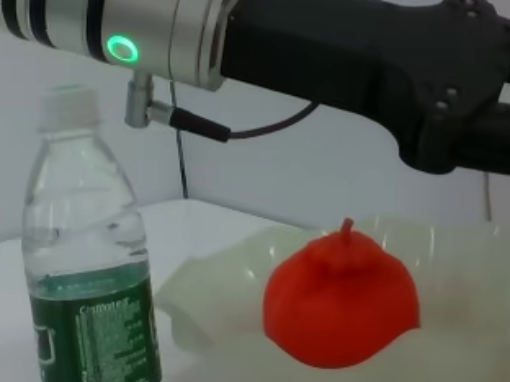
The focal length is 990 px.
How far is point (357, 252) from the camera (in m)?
0.533
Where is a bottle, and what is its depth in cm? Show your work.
Location: (85, 253)
Edge pixels: (26, 281), (148, 265)
Size in the image = sqrt((148 - 26)^2 + (281 - 265)^2) = 123 px
Actual size: about 5.9 cm
Distance = focal length * actual size / size in the image = 990 * 5.9 / 123 = 47.5 cm
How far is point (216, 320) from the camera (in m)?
0.554
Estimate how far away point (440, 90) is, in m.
0.368
